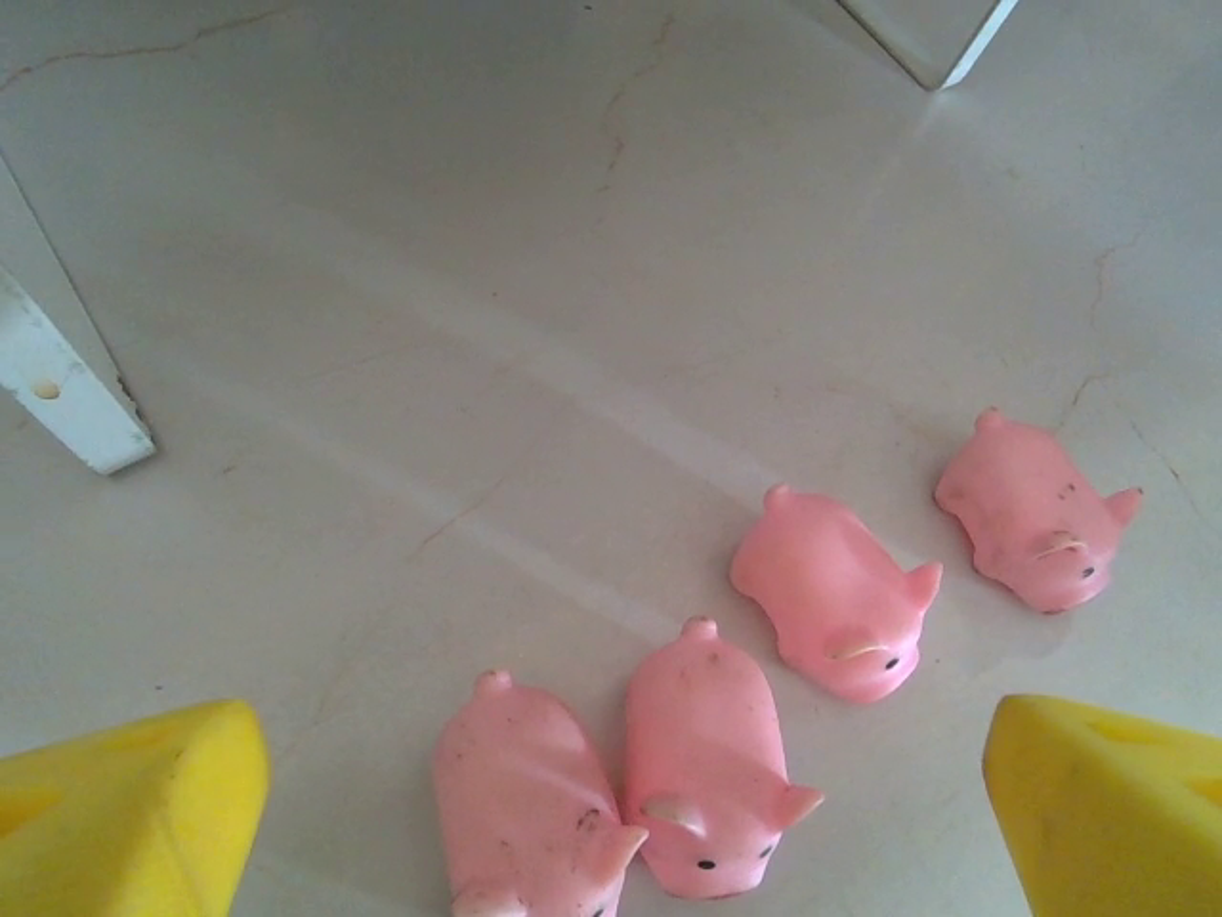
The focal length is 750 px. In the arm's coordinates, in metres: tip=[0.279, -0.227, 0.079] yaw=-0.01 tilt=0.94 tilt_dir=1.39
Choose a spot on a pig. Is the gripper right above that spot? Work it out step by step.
Pig: pixel (537, 839)
Spot straight below the gripper: (572, 766)
Gap right in the image ≈ -0.006 m
Gap up in the image ≈ -0.011 m
Image right, in the arm's axes = (cos(yaw), sin(yaw)) = (cos(-0.01), sin(-0.01)) = (1.000, -0.010)
Image up, in the arm's axes = (-sin(yaw), cos(yaw)) = (0.010, 1.000)
Move = gap right × image right + gap up × image up = -0.006 × (1.000, -0.010) + (-0.011) × (0.010, 1.000) = (-0.006, -0.011) m
New position = tip + move = (0.279, -0.227) + (-0.006, -0.011) = (0.273, -0.238) m
Distance to move = √((-0.006)² + (-0.011)²) = 0.013 m
Lined up (within 0.02 m)? 0.013 < 0.02, so yes
